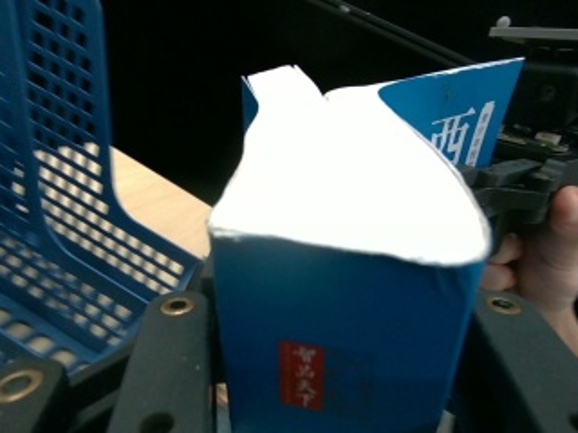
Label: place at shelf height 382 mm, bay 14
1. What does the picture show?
A blue and white package with a torn-looking top sits in front of dark gripper parts, with a perforated plastic basket on the left and part of a hand on the right.
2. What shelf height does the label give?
The label gives a shelf height of 382 mm.
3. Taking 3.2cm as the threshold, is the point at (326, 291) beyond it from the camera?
yes
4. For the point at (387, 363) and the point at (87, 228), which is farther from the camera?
the point at (87, 228)
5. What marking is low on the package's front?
A small red rectangle with characters
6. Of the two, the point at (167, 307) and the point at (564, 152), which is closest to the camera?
the point at (167, 307)
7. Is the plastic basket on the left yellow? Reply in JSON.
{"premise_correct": false, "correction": "The plastic basket on the left is blue, not yellow."}
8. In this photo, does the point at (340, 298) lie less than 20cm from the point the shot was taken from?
yes
